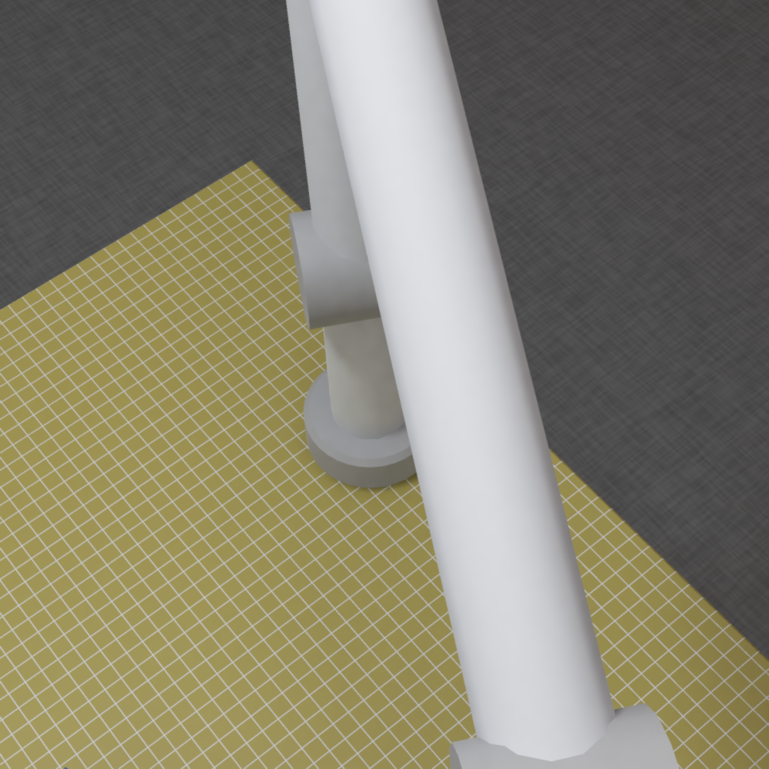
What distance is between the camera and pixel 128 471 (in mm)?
985

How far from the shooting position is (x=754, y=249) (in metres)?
2.075

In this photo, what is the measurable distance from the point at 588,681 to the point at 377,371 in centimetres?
38.9

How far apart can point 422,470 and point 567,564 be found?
0.065m

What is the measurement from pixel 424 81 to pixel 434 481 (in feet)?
0.522

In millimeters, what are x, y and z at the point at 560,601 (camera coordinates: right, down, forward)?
(65, 80, 530)

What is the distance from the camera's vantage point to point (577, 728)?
1.696ft

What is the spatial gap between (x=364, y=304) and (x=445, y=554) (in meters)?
0.297

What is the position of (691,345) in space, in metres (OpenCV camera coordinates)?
(0.421, -0.053, 1.984)

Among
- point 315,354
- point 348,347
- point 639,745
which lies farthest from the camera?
point 315,354

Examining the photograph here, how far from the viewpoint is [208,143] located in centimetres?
221.4

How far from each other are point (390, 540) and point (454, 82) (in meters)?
0.428

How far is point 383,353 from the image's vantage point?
87.6 centimetres

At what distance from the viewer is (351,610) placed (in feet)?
3.030

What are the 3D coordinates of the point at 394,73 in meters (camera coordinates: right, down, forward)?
(0.004, -0.123, 0.573)

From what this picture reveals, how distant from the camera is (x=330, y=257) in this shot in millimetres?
804

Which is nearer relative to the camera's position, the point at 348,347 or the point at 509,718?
the point at 509,718

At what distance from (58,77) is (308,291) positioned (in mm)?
1629

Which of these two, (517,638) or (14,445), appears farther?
(14,445)

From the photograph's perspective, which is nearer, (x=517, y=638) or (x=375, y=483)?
(x=517, y=638)

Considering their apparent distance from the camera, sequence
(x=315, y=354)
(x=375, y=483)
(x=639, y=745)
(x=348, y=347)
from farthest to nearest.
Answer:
(x=315, y=354)
(x=375, y=483)
(x=348, y=347)
(x=639, y=745)

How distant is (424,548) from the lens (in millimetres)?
947

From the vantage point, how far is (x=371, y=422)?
0.937 meters
